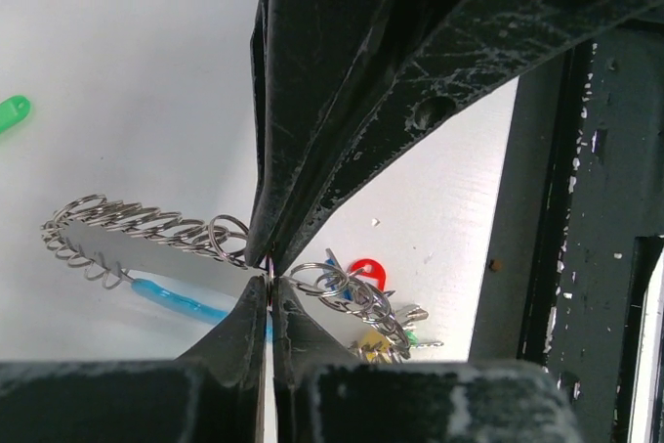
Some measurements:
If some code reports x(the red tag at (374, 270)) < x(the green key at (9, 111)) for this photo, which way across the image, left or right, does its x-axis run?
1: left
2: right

1: left

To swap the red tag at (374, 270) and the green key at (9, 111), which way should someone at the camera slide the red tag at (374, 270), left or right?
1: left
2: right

1: left

